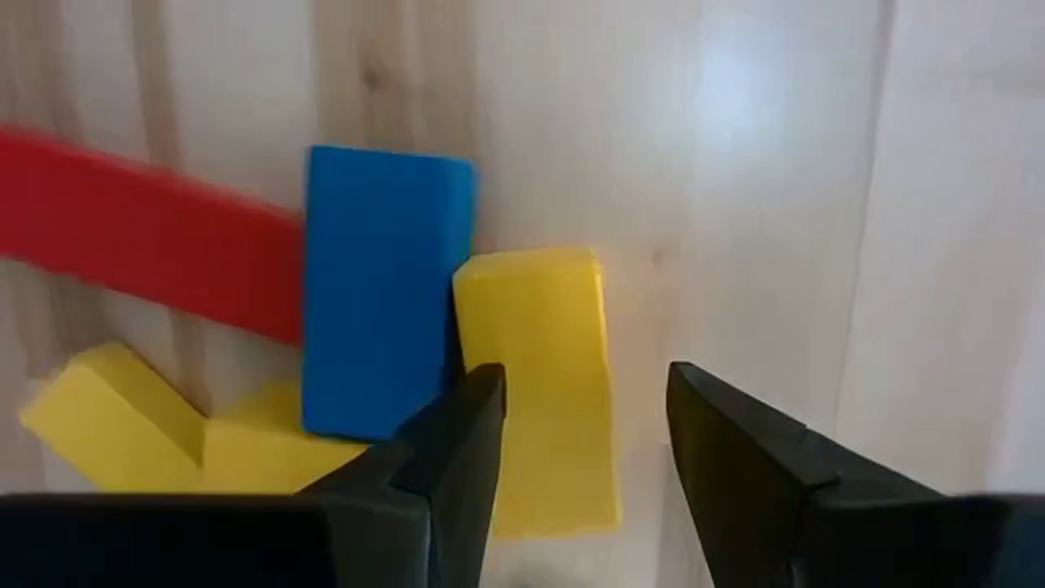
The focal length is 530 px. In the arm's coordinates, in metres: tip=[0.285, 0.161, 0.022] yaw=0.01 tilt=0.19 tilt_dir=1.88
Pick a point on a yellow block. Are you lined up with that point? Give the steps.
Yellow block: pixel (538, 387)
Going straight down, the gripper lands at: (584, 387)
Gap right in the image: about -0.010 m
Gap up in the image: about 0.001 m
Image right, in the arm's axes = (cos(yaw), sin(yaw)) = (cos(0.01), sin(0.01)) = (1.000, 0.010)
Image up, in the arm's axes = (-sin(yaw), cos(yaw)) = (-0.010, 1.000)
Move = gap right * image right + gap up * image up = -0.010 * (1.000, 0.010) + 0.001 * (-0.010, 1.000) = (-0.010, 0.001) m
Target = tip + move = (0.285, 0.161) + (-0.010, 0.001) = (0.275, 0.162) m
Length of the move = sqrt((-0.010)^2 + 0.001^2) = 0.010 m
Lined up (within 0.02 m)? 0.010 < 0.02, so yes
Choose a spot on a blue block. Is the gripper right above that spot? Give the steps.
Blue block: pixel (384, 289)
Going straight down, the gripper lands at: (584, 387)
Gap right in the image: about -0.040 m
Gap up in the image: about 0.020 m
Image right, in the arm's axes = (cos(yaw), sin(yaw)) = (cos(0.01), sin(0.01)) = (1.000, 0.010)
Image up, in the arm's axes = (-sin(yaw), cos(yaw)) = (-0.010, 1.000)
Move = gap right * image right + gap up * image up = -0.040 * (1.000, 0.010) + 0.020 * (-0.010, 1.000) = (-0.040, 0.020) m
Target = tip + move = (0.285, 0.161) + (-0.040, 0.020) = (0.245, 0.181) m
Length of the move = sqrt((-0.040)^2 + 0.020^2) = 0.045 m
Lined up (within 0.02 m)? 0.045 >= 0.02, so no
